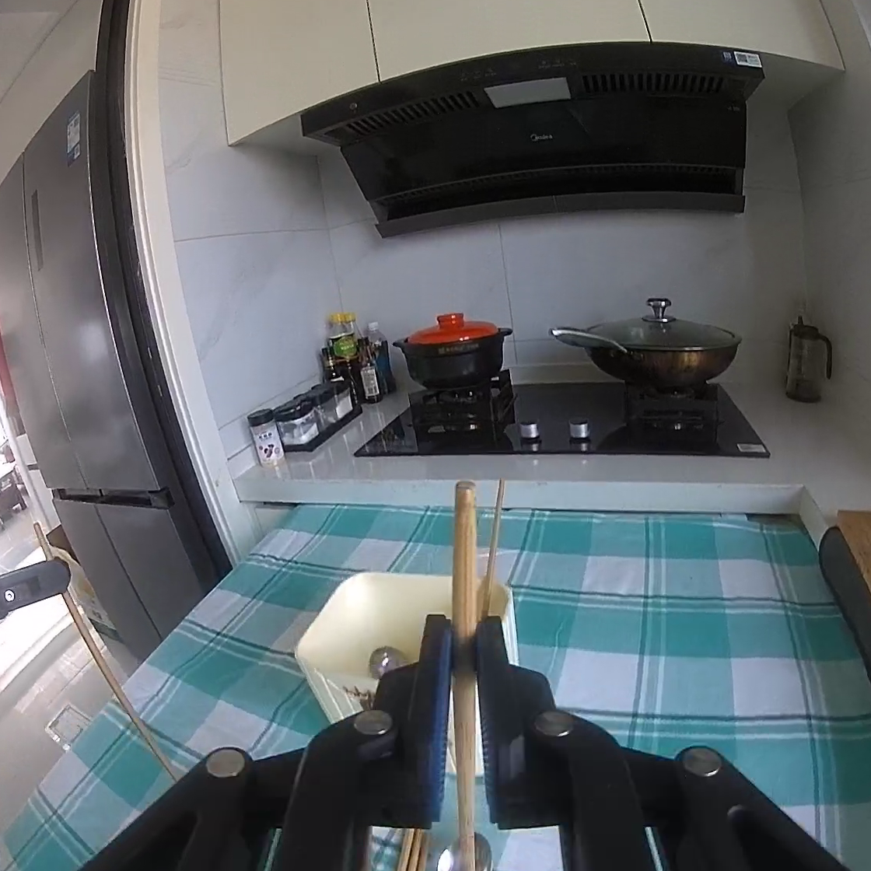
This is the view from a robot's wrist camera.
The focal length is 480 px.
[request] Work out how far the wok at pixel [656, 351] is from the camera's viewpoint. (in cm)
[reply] 72.0cm, roughly.
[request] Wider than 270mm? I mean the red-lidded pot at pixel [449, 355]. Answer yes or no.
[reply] No
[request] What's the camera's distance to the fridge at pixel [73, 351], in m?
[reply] The camera is 0.826m from the fridge at pixel [73, 351].
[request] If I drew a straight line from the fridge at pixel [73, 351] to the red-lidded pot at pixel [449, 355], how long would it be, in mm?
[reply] Straight line: 914mm.
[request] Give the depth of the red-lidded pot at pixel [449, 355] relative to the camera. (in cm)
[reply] About 90.2cm from the camera.
